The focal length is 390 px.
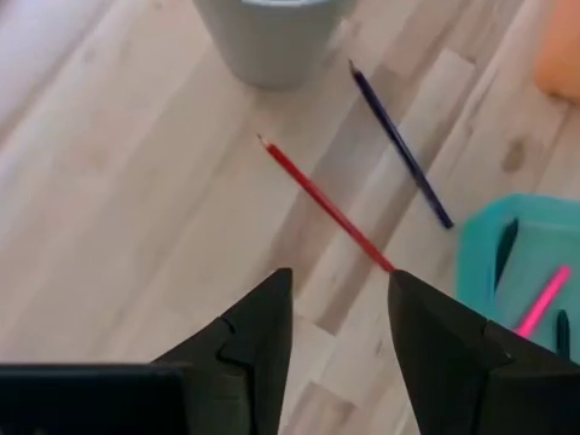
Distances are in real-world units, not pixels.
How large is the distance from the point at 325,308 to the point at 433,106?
20.5cm

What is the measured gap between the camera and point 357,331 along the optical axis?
32.6cm

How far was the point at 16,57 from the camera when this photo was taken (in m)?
0.334

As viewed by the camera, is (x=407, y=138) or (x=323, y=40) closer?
(x=323, y=40)

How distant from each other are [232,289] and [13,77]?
250mm

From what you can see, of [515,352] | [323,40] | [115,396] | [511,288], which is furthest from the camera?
[511,288]

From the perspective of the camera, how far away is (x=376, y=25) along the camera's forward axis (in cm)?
35.4

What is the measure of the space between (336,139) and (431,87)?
0.103 metres

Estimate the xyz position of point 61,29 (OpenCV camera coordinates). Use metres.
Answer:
(-0.192, -0.158, 0.339)

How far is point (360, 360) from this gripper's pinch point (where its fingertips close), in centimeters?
24.1

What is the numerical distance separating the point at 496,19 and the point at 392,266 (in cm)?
25.7

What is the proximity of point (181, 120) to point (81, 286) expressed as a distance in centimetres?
15.8

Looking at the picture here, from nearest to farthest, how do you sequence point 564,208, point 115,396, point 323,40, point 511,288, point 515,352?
point 115,396 < point 515,352 < point 323,40 < point 564,208 < point 511,288

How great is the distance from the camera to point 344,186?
0.338 metres

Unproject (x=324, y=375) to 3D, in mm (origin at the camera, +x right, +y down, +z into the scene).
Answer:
(29, 130, 321)

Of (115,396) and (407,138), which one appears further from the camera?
(407,138)

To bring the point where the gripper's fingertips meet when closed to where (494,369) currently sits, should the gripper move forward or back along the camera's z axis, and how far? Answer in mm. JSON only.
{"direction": "back", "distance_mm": 52}

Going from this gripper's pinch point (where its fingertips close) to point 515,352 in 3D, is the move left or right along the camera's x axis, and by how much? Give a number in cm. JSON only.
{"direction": "right", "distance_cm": 2.0}

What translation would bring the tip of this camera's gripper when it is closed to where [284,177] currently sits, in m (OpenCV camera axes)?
(-0.021, -0.054, 0.228)

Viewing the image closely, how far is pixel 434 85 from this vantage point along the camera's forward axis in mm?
351

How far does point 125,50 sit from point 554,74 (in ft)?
1.229

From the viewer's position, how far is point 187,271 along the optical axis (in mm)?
324

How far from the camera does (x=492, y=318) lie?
32.9 centimetres

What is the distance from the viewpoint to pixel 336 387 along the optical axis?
32.0cm

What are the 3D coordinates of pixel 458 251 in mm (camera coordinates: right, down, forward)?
(149, 30, 337)

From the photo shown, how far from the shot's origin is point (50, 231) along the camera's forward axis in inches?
12.69

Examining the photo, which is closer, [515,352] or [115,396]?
[115,396]
